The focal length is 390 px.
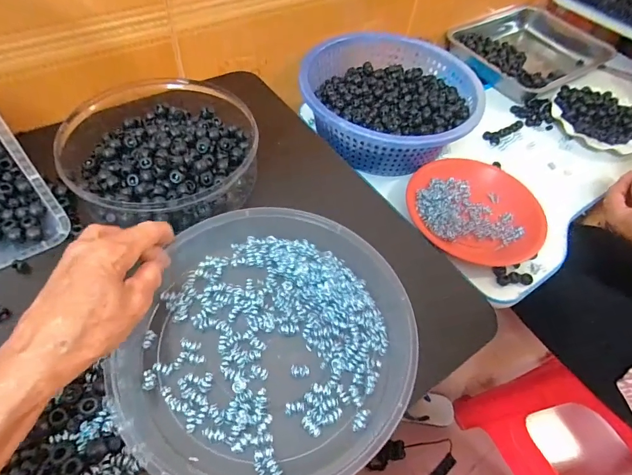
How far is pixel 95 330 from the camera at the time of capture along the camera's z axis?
0.243 meters

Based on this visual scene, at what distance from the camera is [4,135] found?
30.5 centimetres

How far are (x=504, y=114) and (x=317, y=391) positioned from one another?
67.3cm

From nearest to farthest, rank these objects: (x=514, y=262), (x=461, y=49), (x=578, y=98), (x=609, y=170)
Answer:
(x=514, y=262), (x=609, y=170), (x=578, y=98), (x=461, y=49)

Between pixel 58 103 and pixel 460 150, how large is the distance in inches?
23.42

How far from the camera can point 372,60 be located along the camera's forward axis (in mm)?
692

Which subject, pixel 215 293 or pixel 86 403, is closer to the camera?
pixel 86 403

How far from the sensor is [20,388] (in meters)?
0.214

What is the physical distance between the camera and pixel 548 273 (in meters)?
0.523

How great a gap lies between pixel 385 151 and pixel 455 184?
0.139 metres

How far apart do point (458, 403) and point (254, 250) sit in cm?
89.1

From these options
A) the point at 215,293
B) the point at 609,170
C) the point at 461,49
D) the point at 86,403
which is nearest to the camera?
the point at 86,403

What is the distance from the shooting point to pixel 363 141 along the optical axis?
0.544 metres

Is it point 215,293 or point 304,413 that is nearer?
point 304,413

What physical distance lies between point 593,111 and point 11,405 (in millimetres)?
922

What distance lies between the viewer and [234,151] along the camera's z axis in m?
0.436

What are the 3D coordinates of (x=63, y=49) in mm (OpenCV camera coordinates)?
(-283, -211, 436)

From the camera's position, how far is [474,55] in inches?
31.35

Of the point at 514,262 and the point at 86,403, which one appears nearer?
the point at 86,403

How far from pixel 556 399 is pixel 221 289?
2.481 ft

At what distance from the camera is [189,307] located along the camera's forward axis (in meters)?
0.339

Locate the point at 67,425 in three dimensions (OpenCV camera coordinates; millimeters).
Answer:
(-179, 135, 279)

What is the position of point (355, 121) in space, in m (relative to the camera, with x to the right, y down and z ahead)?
(0.057, -0.170, 0.567)
